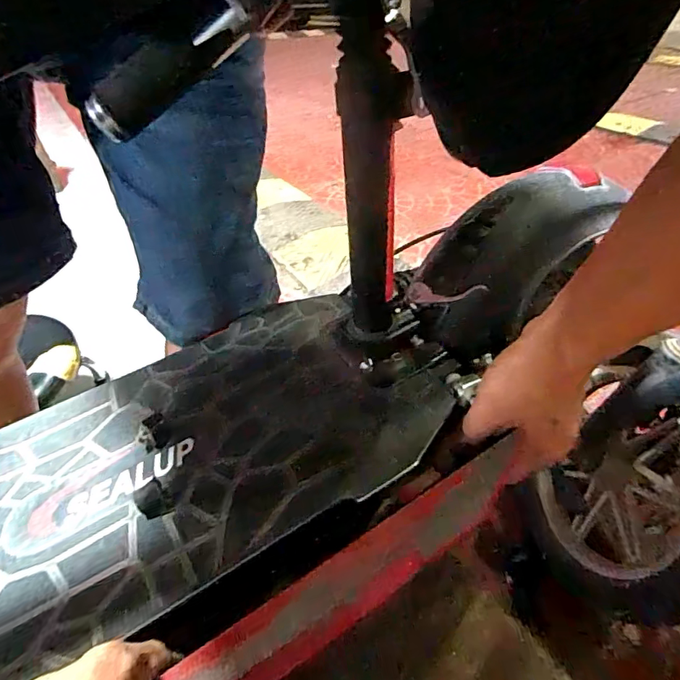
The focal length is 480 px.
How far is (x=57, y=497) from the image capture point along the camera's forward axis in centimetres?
33.9

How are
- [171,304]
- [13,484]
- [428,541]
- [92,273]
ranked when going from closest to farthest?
[428,541] → [13,484] → [171,304] → [92,273]

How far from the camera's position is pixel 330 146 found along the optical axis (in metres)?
1.799

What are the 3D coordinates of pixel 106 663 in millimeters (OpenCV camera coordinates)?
(-108, 148, 235)

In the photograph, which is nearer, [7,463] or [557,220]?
[7,463]

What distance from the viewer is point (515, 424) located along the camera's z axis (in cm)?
34.8

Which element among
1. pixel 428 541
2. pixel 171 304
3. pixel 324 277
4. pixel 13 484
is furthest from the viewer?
pixel 324 277

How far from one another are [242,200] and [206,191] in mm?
33

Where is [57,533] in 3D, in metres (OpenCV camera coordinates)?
(-0.184, 0.124, 0.322)

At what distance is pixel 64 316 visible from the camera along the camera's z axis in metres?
0.922

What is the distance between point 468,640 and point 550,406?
16.1 centimetres

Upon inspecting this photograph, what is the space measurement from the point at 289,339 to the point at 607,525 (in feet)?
1.652

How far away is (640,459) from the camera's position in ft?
2.044

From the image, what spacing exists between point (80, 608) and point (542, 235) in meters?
0.425

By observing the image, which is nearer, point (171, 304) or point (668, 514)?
point (171, 304)

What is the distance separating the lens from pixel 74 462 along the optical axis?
0.360 metres

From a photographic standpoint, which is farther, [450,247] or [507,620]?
[450,247]

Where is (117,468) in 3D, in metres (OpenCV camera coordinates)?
(-0.161, 0.091, 0.353)

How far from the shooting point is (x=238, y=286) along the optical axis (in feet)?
1.477

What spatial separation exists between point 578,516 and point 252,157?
0.633 metres

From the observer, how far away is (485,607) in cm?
34.4

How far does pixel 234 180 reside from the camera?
42.9 centimetres

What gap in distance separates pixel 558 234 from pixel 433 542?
27.2cm
